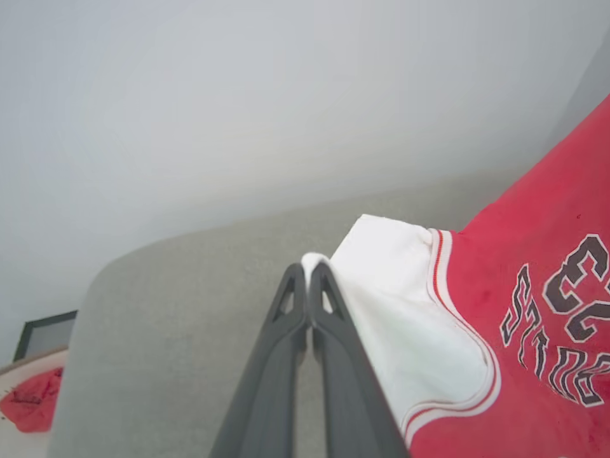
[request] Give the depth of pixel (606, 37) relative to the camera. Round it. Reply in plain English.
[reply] Seen from the camera, pixel (606, 37) lies at a depth of 51 centimeters.
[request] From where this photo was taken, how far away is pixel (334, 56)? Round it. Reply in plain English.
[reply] Measured from the camera, pixel (334, 56) is 43 centimeters away.
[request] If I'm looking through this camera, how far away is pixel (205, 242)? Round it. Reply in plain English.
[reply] The depth of pixel (205, 242) is 44 centimeters.
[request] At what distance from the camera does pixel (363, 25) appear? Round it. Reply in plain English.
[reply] Pixel (363, 25) lies at roughly 41 centimeters from the camera.
